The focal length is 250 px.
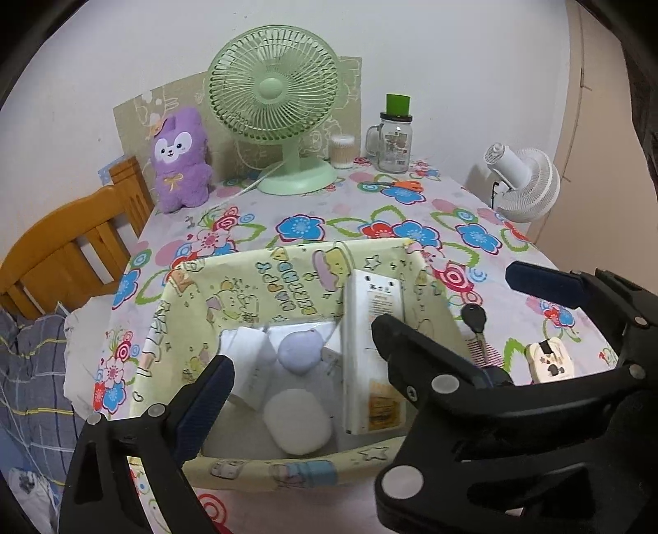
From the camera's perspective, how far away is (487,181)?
803 mm

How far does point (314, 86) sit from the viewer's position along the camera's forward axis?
290mm

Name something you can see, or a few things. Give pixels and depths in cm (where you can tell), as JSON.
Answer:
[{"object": "white plug adapter", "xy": [251, 370], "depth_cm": 17.2}, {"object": "yellow cartoon-print box", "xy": [288, 283], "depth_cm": 20.4}, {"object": "white power strip", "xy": [372, 353]}, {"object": "white oval case", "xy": [297, 427], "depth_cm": 16.4}]

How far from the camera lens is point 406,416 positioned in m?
0.169

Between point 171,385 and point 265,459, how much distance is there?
0.091m

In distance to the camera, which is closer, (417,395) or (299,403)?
(417,395)

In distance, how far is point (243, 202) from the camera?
452mm

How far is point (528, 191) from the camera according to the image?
0.578 metres

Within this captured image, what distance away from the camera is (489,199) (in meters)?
0.871

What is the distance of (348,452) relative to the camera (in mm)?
99

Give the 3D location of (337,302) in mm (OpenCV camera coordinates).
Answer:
(5, 14, 223)

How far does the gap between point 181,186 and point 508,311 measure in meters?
0.593

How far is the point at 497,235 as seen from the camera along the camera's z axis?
36.4 cm

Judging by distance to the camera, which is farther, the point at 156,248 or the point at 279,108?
the point at 156,248

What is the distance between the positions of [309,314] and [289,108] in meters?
0.312

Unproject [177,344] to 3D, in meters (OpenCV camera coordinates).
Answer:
(-0.112, 0.041, 0.157)

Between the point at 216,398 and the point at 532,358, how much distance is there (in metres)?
0.292

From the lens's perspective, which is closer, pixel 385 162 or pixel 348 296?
pixel 348 296
